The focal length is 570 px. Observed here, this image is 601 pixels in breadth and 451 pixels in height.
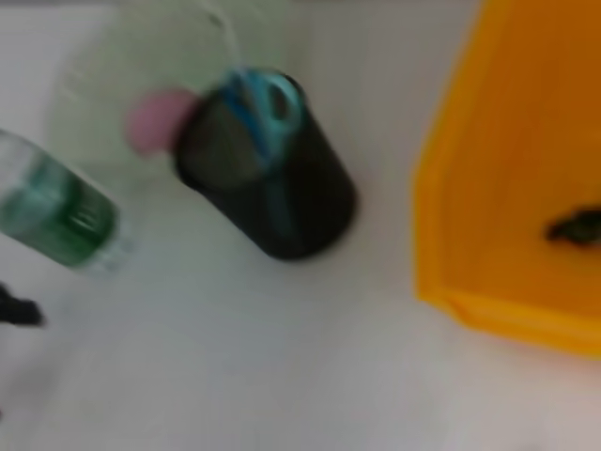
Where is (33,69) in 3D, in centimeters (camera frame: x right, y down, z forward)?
(-29.5, -16.9, 62.0)

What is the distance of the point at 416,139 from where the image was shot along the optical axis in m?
0.39

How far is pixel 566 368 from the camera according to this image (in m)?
0.29

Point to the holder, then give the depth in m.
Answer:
(273, 179), 0.307 m

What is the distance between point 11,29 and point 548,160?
62.9 cm

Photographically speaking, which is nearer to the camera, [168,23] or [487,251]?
[487,251]

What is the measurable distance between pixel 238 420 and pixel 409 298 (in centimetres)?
12.7

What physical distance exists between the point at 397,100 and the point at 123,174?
238 millimetres

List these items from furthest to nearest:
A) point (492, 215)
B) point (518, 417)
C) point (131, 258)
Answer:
1. point (131, 258)
2. point (492, 215)
3. point (518, 417)

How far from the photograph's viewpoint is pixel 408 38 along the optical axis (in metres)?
0.44

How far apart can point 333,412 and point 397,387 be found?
0.04 meters

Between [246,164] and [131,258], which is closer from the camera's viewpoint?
[246,164]

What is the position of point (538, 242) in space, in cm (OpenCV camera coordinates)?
(13.4, 0.9, 33.1)

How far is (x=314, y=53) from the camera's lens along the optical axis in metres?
0.47

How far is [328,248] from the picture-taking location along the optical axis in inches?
14.85

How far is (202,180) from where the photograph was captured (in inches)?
12.38

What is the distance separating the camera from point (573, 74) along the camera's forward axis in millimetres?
362

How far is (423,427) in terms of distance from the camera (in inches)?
12.03
